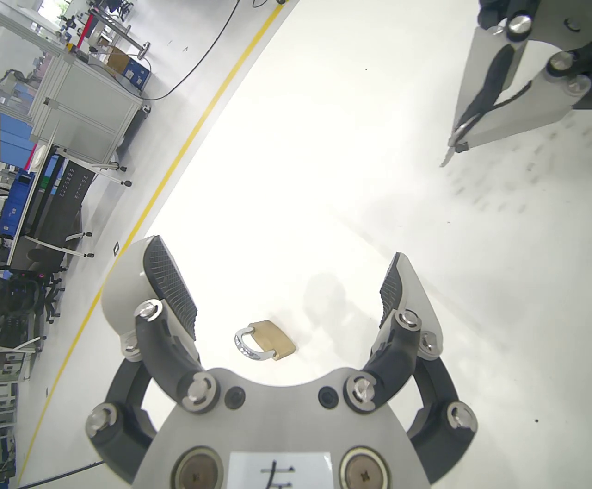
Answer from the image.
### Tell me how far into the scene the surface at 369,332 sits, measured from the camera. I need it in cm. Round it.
About 20cm

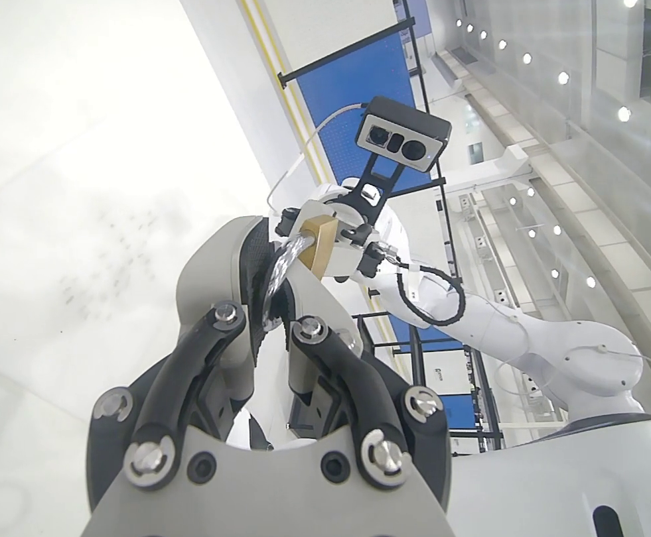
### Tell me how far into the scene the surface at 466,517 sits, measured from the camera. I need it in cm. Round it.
About 41cm

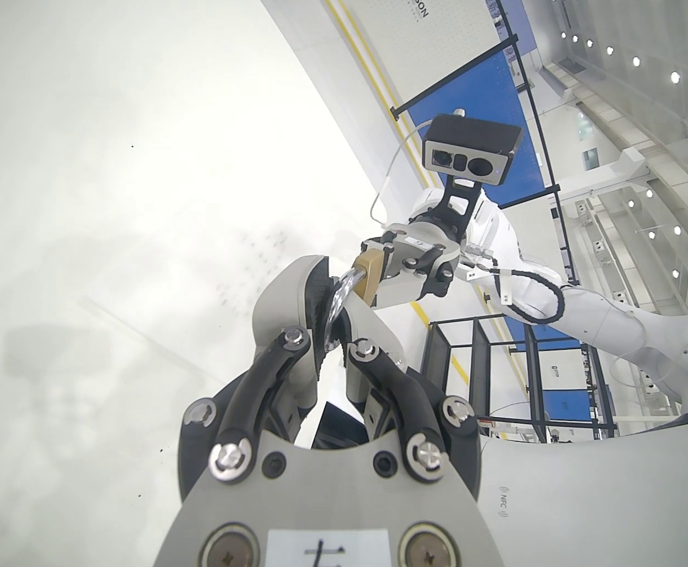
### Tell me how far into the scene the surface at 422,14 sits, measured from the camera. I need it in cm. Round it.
About 211cm

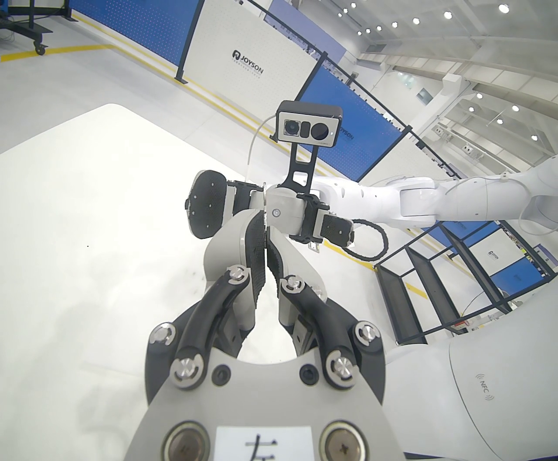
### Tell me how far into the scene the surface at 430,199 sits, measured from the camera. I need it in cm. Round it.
About 41cm

